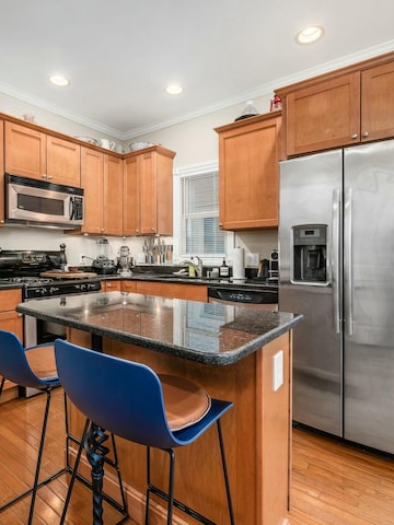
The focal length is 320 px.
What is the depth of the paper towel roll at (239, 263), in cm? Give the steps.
Opposite edges: (237, 247), (238, 280)
Actual span: about 32.6 cm
Apparent span = sqrt((238 - 237)^2 + (280 - 247)^2) = 33 px
Depth = focal length * actual span / apparent span = 320 * 32.6 / 33 = 316.1 cm
